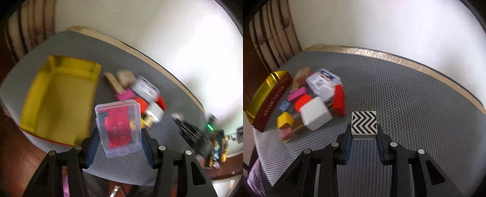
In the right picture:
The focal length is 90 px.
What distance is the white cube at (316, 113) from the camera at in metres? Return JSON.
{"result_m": 0.152}
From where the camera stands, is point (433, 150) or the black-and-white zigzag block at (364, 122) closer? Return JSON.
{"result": "black-and-white zigzag block at (364, 122)"}
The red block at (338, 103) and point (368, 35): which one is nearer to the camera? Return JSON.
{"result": "red block at (338, 103)"}
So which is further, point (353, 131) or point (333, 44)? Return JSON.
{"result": "point (333, 44)"}
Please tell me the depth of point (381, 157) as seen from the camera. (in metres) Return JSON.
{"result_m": 0.071}
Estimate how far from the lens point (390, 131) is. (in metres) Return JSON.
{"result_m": 0.169}
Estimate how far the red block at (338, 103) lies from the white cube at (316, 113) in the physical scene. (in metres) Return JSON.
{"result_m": 0.046}
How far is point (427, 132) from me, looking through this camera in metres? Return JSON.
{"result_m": 0.157}
